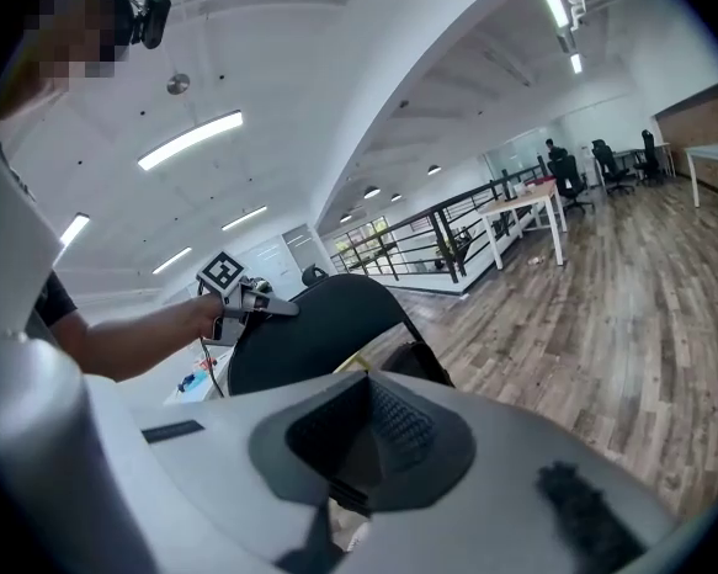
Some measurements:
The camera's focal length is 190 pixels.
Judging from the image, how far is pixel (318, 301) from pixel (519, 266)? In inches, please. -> 91.3 in
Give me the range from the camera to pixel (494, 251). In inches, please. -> 72.2 in
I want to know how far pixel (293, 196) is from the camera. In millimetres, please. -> 5224 mm
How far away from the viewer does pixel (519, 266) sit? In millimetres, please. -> 1681 mm
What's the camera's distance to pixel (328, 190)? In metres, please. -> 3.566 m
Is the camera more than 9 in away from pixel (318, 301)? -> yes
